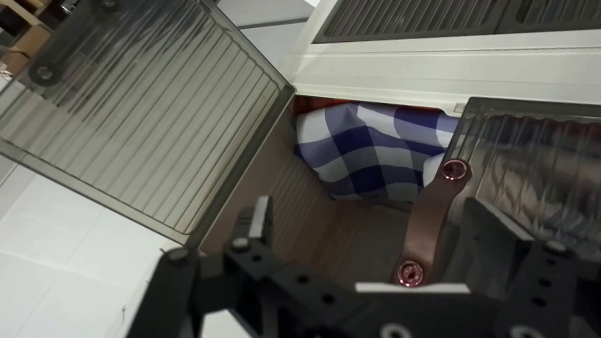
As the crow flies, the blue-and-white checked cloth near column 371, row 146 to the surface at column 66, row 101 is 0.305 metres.
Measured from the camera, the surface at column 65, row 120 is 0.270 metres away.
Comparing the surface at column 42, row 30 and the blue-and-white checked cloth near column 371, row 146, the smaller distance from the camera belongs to the blue-and-white checked cloth near column 371, row 146.
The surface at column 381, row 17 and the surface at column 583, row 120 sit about 0.209 metres from each other.
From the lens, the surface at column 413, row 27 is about 0.318 metres away.
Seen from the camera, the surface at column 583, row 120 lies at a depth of 0.212 metres.
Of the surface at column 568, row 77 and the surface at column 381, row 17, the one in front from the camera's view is the surface at column 568, row 77.
